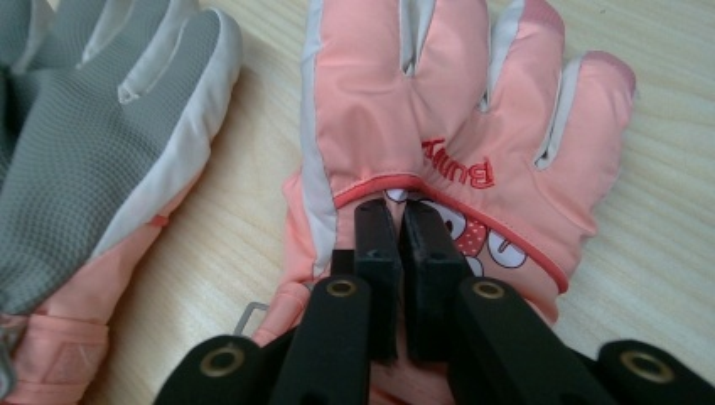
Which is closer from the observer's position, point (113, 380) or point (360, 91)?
point (360, 91)

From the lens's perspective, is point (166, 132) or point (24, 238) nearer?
point (24, 238)

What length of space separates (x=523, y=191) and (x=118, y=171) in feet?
0.41

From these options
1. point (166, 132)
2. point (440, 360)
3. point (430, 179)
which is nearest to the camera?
point (440, 360)

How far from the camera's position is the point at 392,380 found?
79 millimetres

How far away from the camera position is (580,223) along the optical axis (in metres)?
0.09

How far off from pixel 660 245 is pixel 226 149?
16.4cm

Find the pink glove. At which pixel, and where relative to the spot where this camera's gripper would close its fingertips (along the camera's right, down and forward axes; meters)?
(473, 110), offset (0.025, -0.033, -0.006)

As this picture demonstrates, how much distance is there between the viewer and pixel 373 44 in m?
0.10

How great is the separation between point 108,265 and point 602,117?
6.02 inches

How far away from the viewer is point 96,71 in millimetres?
134

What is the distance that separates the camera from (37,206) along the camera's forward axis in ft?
0.36

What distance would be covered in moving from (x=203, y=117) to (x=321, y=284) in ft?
0.30

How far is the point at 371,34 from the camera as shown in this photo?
0.318 ft

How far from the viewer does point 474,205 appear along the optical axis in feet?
0.32

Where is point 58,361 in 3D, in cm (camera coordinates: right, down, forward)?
(-9.1, 4.9, 11.1)

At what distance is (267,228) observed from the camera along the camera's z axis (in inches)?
5.52

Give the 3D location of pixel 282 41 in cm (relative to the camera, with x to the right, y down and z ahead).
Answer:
(-3.5, -7.5, 17.1)
